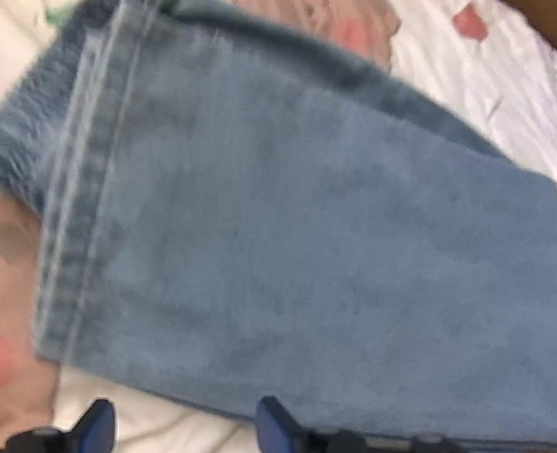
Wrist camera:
Which one is less deep in the scene, point (401,140) or point (192,242)? Answer: Point (192,242), by the look of it.
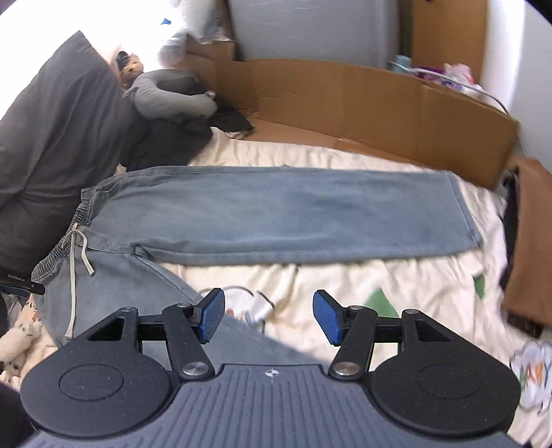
Which one is less deep in the scene, point (145,252) or point (287,14)? Answer: Point (145,252), by the look of it.
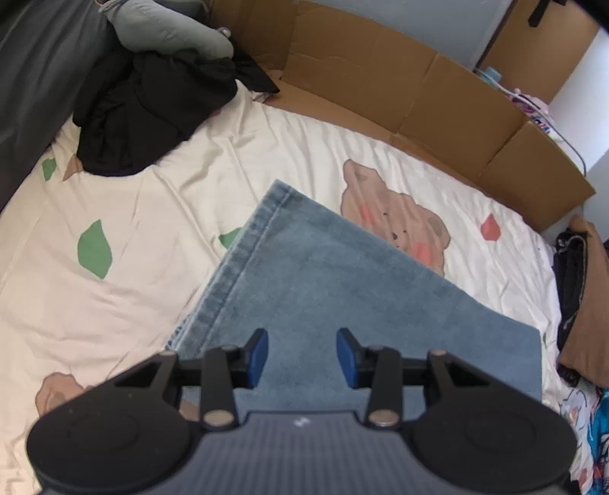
Which one is less deep in the scene, point (99,305) or point (353,205)? Answer: Point (99,305), by the look of it.
